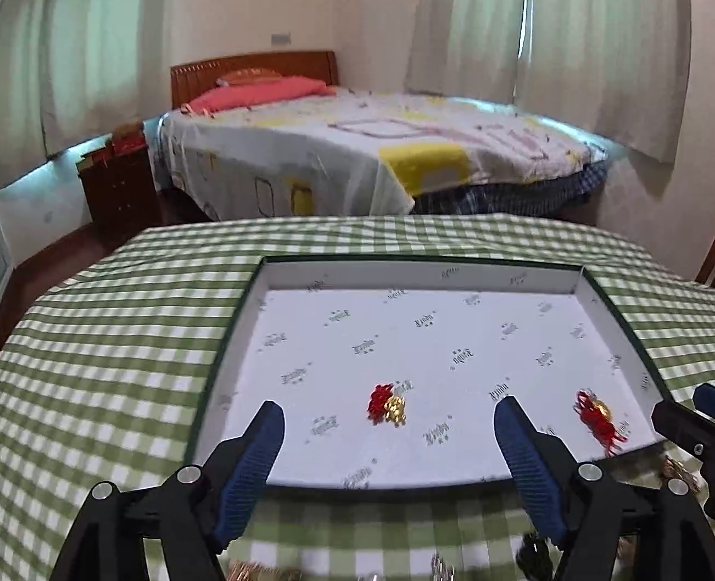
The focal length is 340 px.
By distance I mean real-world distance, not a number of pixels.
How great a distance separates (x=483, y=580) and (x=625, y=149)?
1.803 m

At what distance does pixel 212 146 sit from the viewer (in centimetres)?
103.2

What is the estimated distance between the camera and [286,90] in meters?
1.799

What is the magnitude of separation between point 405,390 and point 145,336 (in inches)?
9.51

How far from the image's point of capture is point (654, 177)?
1067 millimetres

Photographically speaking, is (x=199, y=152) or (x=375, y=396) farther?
(x=199, y=152)

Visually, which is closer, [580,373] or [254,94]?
[580,373]

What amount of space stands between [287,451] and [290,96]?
6.854 ft

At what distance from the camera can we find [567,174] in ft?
3.260

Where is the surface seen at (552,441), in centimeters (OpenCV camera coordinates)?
(5.5, 4.3, 7.7)

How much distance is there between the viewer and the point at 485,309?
0.293 m

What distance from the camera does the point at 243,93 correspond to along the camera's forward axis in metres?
1.671

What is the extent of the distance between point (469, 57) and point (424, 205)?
1554 millimetres

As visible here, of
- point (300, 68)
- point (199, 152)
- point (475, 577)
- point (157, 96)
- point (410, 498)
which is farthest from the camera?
point (300, 68)

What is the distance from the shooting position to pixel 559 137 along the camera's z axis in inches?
45.69

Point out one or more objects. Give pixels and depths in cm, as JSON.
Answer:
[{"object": "white tray", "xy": [611, 313], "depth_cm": 24.7}, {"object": "red-knotted gold charm", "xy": [389, 404], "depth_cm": 20.9}]

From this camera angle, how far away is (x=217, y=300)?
12.36 inches

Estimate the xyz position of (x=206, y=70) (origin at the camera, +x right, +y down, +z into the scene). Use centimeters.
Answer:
(-106.8, -152.5, 178.3)
